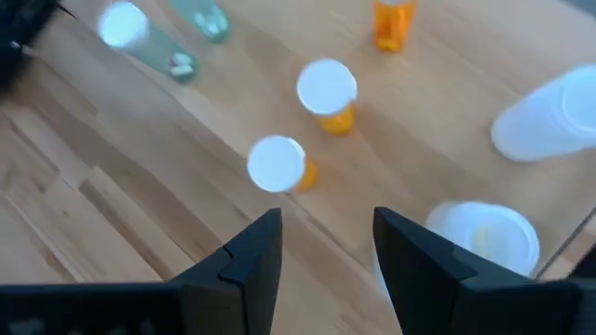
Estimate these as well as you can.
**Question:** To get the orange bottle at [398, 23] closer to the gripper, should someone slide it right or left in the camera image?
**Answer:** left

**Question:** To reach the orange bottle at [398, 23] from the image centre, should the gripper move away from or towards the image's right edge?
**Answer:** towards

